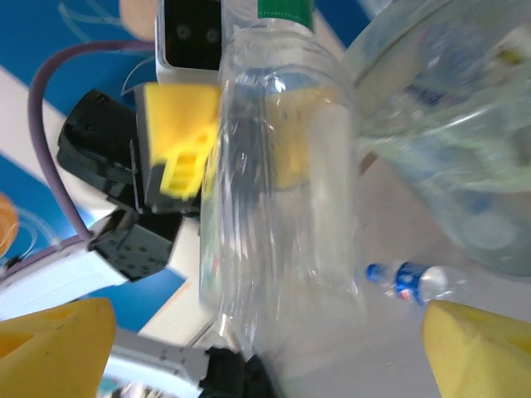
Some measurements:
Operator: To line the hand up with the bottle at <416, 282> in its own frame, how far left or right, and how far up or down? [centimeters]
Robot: Move the gripper 20.0 cm right and 22.4 cm down.
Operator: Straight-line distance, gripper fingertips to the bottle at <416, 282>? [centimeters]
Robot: 40.5 cm, roughly.
